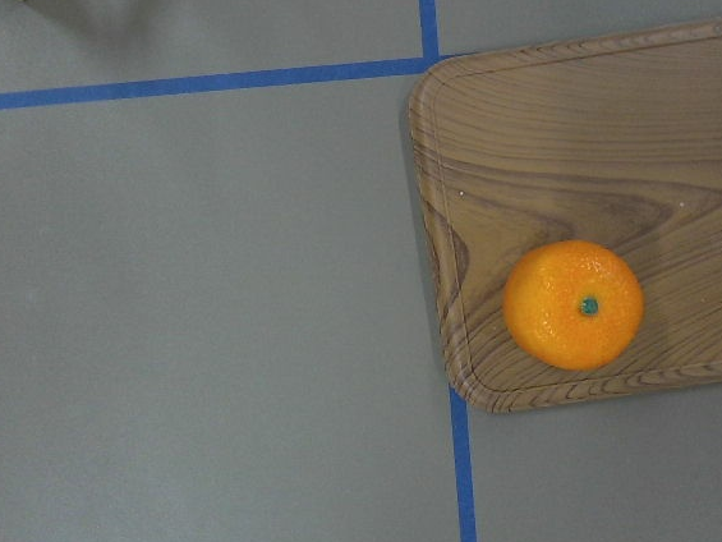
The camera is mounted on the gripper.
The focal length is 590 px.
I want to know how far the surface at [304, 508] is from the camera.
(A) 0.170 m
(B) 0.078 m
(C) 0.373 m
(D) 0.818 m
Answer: C
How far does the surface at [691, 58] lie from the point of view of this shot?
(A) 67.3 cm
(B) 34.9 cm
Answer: B
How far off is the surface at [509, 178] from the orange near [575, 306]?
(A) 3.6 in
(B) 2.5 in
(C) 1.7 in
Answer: A
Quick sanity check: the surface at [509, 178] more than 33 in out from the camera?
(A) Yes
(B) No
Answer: B
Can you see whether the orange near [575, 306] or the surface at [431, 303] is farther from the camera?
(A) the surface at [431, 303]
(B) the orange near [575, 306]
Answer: A
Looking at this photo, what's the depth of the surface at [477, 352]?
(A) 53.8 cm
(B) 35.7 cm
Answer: B
